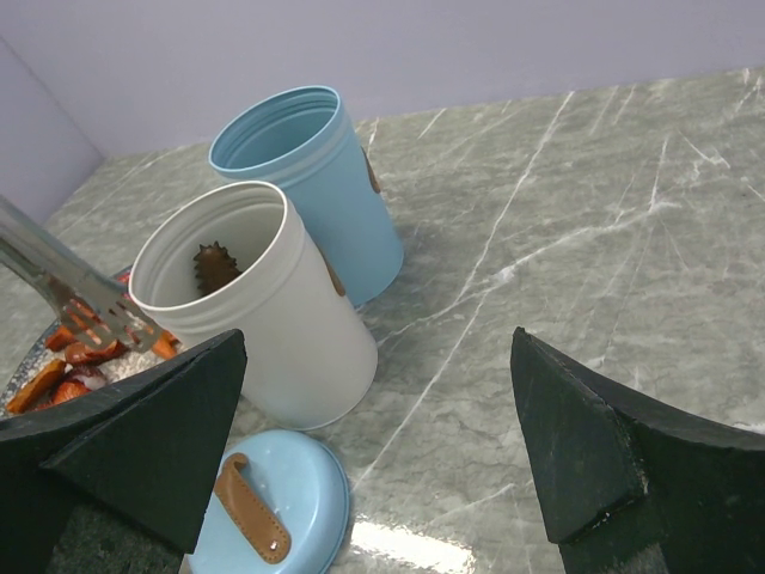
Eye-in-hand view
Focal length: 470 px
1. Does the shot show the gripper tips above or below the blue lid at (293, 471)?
Above.
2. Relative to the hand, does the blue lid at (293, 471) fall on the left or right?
Left.
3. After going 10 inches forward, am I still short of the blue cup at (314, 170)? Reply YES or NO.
NO.
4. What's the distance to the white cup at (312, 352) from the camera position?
11.9 inches.
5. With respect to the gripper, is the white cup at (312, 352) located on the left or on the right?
Left.
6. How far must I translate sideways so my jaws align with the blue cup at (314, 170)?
1.9 inches left.
